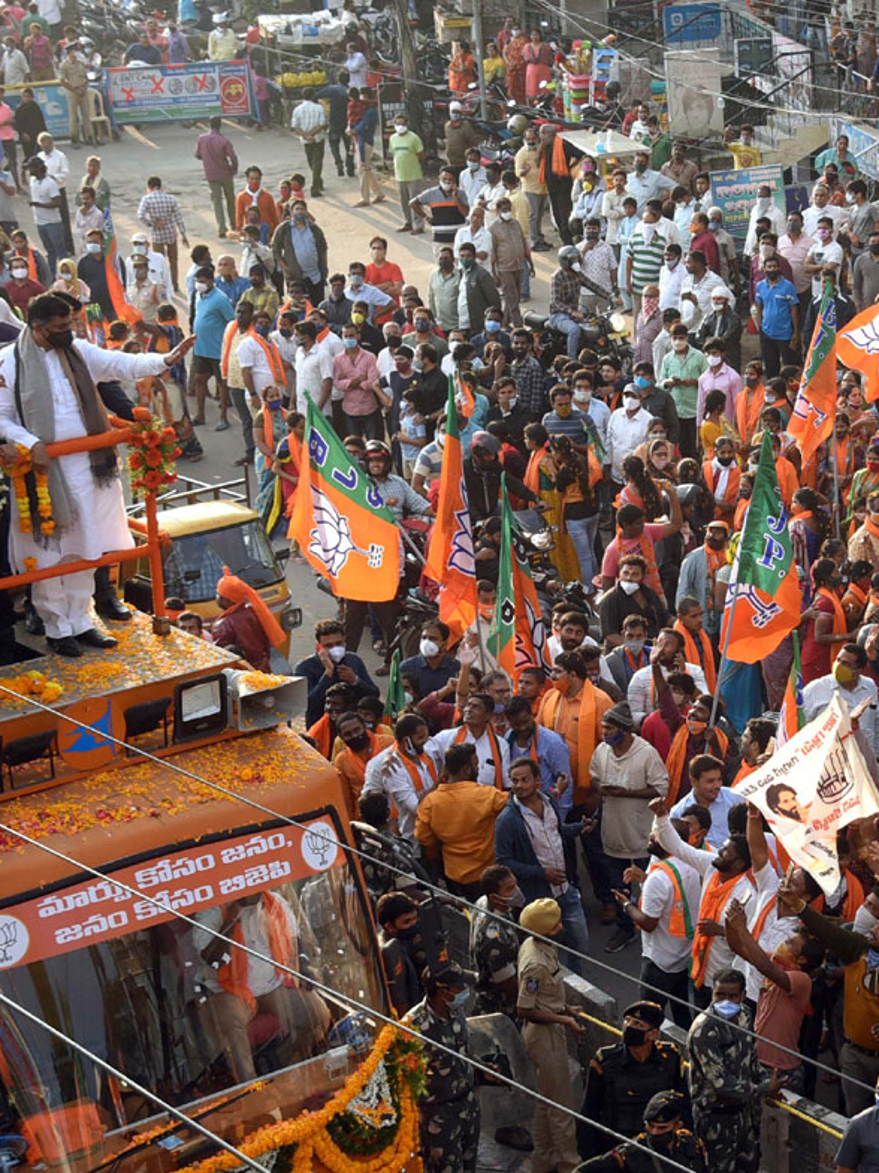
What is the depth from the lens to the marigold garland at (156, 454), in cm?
918.8
